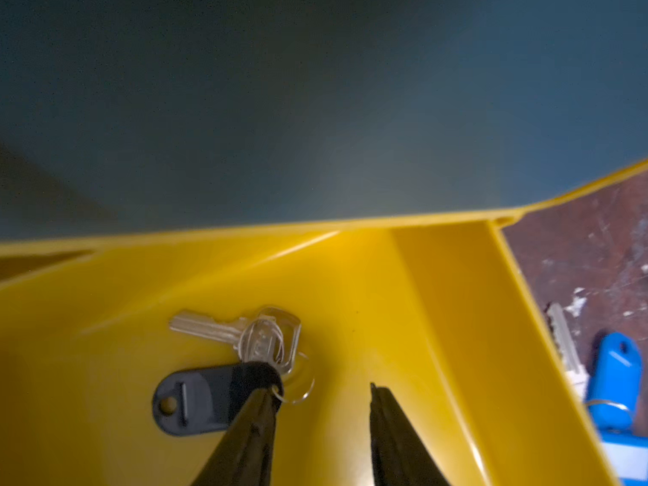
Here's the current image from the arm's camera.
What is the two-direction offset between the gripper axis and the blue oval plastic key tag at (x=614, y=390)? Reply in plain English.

The sideways and vertical offset from the gripper's axis to the blue oval plastic key tag at (x=614, y=390) is 139 millimeters right and 32 millimeters down.

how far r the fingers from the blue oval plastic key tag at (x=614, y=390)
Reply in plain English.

The blue oval plastic key tag at (x=614, y=390) is 145 millimeters away.

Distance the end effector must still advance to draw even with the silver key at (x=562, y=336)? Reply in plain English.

45 millimeters or so.

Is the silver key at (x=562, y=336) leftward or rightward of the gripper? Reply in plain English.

I'm going with right.

